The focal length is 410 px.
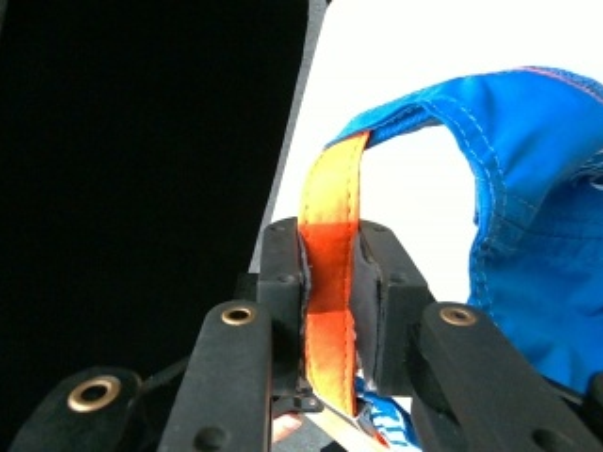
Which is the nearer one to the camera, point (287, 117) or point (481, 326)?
point (481, 326)

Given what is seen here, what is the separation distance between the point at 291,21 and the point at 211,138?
43.4cm

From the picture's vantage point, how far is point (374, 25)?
1.836 ft

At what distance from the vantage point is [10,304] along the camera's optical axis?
40.26 inches

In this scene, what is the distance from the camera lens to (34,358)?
109.3 cm

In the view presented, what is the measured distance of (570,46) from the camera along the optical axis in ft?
1.221

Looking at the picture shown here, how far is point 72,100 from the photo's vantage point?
98.6cm

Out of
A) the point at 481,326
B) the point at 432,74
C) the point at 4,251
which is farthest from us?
the point at 4,251

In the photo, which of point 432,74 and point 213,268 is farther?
point 213,268

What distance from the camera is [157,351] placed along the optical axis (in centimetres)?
128.1

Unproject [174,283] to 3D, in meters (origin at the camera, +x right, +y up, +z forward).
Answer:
(-0.392, -0.177, 1.251)

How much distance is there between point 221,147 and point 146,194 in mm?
258

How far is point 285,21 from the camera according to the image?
122.8cm

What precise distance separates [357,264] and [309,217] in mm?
18

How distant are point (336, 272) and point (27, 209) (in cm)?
112.2

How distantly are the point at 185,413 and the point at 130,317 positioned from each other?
1.283 m

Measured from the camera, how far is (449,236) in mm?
427

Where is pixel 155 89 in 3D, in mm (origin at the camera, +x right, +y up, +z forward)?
(-389, 364, 1077)

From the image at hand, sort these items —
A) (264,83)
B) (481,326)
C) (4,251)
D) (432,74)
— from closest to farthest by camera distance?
(481,326)
(432,74)
(4,251)
(264,83)

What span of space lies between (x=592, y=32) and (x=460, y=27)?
135mm

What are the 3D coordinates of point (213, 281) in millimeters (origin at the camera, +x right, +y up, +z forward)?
(-285, -180, 1323)

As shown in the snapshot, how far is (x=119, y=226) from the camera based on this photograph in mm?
1120

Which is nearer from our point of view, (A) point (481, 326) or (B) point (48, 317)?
(A) point (481, 326)
